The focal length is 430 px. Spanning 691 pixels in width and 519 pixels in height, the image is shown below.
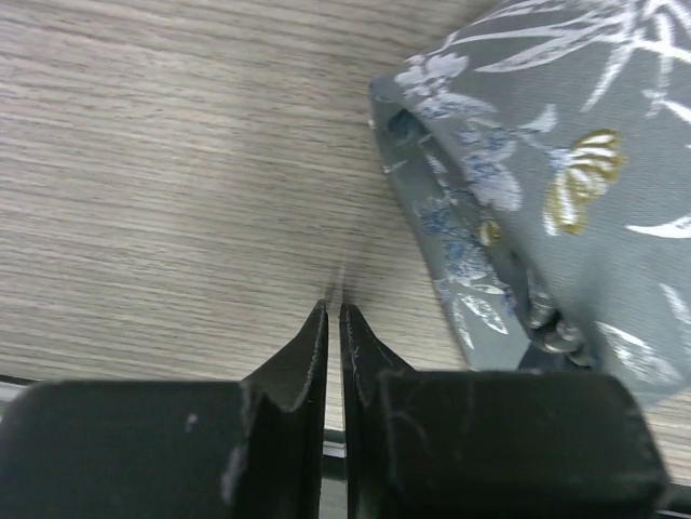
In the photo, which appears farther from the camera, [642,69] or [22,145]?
[22,145]

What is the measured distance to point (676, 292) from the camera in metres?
0.078

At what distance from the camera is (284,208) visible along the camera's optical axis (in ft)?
0.459

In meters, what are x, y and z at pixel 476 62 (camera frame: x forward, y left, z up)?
(0.080, -0.025, 0.038)

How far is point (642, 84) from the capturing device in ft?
0.236

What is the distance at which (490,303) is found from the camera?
0.136 metres

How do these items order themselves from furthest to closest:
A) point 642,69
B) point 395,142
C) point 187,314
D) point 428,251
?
point 187,314
point 428,251
point 395,142
point 642,69

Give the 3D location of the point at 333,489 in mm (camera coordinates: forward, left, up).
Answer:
(181, 6, -98)

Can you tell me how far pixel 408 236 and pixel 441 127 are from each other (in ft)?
0.210

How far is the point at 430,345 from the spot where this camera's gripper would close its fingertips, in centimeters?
3.8

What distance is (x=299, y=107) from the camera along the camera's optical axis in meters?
0.128

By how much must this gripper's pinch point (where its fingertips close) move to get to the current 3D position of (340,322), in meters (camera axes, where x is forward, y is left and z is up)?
(-0.010, -0.001, -0.002)

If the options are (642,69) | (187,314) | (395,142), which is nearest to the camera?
(642,69)

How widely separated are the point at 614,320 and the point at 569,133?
3.6 centimetres

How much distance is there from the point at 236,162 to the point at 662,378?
0.404ft

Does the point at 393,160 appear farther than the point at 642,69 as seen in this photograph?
Yes

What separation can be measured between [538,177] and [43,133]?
0.144 meters

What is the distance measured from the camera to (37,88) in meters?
0.127

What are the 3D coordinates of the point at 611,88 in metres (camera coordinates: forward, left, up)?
(0.073, -0.046, 0.030)

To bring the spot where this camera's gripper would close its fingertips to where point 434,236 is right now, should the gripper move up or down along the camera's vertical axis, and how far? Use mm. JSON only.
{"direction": "up", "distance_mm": 26}

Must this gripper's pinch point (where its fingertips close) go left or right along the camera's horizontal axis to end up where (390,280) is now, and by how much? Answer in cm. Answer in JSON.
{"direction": "right", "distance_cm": 1.9}

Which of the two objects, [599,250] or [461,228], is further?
[461,228]

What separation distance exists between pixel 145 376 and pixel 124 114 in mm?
99

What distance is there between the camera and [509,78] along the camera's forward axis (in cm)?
7.7

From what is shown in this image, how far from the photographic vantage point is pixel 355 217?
14.1cm

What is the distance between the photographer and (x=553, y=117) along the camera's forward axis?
0.075 meters

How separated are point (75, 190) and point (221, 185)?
5.0cm
